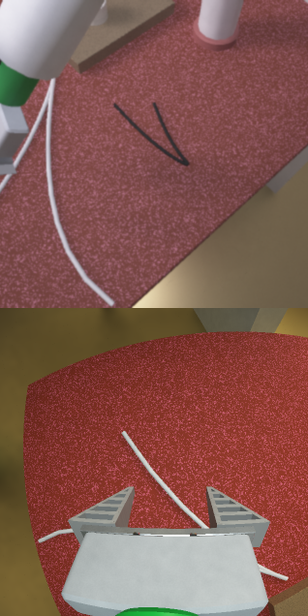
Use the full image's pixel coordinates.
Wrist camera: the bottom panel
In the actual world, the box at (298, 611) is how far from the spot at pixel (69, 478)? Measure in cm. Just the number. -> 43.4
How much distance separates the camera from the spot at pixel (270, 343)? Measure in cm. Just the number. -> 31.4
how far away is the spot at pixel (109, 366) from the camera in this shot
Measure in cm. Just the number. -> 33.0
If you measured from the camera, would the spot at pixel (23, 373) or the box at (298, 611) be closer? -> box at (298, 611)
